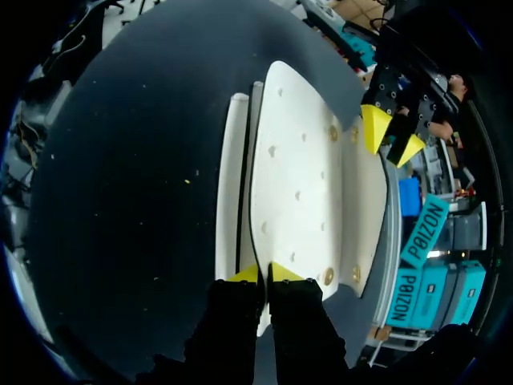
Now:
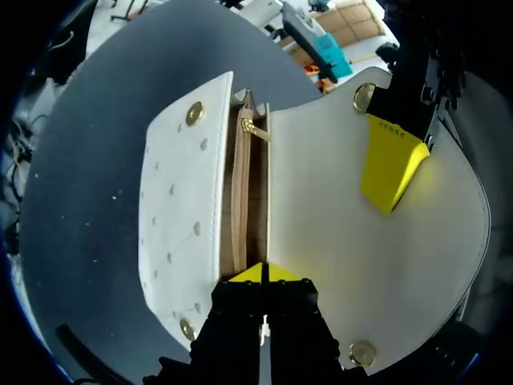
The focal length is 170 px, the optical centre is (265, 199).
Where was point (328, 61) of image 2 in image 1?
[356, 49]
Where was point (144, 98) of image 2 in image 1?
[214, 63]
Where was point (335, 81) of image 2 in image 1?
[365, 69]
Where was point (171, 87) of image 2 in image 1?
[242, 56]
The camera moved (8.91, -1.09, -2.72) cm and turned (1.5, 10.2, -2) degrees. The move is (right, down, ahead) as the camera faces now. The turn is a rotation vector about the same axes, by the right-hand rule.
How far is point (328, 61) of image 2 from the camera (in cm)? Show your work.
Same point in image 1: (356, 49)
Lens distortion: too large to triangulate
Estimated depth ~ 90.7 cm
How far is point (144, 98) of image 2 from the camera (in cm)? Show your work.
Same point in image 1: (214, 63)
Lens distortion: too large to triangulate
Estimated depth ~ 15.6 cm
